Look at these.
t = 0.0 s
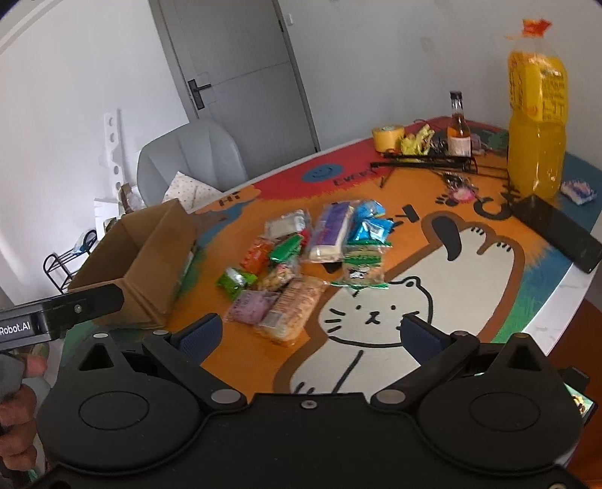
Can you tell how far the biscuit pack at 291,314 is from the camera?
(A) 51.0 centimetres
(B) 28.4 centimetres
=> B
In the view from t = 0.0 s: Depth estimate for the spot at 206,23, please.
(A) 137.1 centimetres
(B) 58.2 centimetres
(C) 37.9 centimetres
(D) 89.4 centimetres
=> A
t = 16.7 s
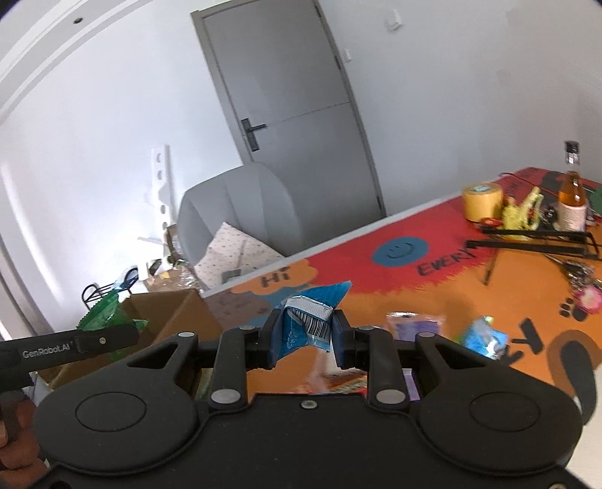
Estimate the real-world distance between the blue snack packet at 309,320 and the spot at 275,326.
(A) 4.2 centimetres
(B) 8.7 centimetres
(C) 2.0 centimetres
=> C
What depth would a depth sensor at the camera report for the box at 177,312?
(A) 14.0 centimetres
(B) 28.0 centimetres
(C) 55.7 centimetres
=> B
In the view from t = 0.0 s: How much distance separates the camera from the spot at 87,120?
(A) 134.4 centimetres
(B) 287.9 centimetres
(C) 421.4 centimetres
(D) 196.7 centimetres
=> A
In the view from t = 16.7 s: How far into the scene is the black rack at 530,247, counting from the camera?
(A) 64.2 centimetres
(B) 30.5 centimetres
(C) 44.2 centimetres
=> B
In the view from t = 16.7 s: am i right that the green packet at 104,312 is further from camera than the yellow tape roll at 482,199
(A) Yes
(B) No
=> B
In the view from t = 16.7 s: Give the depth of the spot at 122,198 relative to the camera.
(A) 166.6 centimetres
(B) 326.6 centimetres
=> A
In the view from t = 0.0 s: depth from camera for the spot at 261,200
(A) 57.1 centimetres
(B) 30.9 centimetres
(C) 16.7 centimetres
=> A
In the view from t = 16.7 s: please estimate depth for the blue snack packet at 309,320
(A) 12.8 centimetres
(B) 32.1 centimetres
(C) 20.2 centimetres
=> A
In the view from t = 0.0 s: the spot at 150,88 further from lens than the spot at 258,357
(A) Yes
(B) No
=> A
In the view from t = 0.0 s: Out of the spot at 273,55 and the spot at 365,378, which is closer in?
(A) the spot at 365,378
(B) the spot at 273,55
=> A
